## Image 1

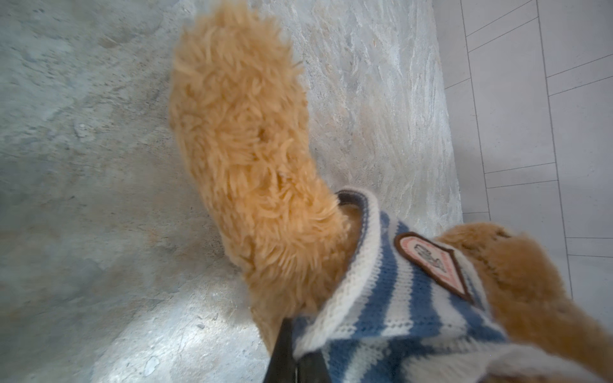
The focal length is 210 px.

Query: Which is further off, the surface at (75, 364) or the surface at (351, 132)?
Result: surface at (351, 132)
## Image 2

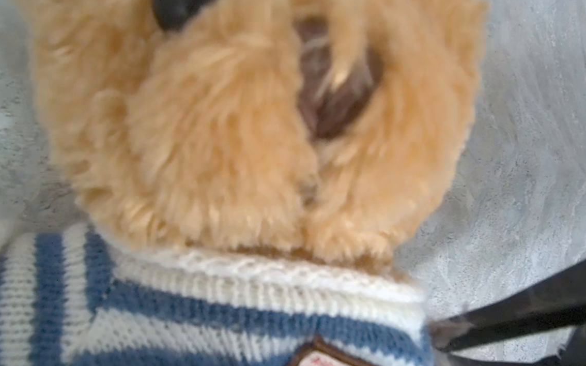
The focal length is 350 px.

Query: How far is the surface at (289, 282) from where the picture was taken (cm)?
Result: 8.7
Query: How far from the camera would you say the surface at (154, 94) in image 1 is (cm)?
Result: 14.4
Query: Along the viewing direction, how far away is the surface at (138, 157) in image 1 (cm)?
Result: 13.6
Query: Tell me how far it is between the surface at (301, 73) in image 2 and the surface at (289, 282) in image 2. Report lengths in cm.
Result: 4.7
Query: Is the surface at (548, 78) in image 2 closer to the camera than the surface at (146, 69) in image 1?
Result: Nope.
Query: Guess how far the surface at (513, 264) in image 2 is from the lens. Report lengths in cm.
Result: 26.2
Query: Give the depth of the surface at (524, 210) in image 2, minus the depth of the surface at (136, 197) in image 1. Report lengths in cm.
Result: 14.3
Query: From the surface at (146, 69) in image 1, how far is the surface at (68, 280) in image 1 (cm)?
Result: 12.7
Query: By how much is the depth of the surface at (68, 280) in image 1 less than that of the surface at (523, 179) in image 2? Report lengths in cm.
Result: 16.7
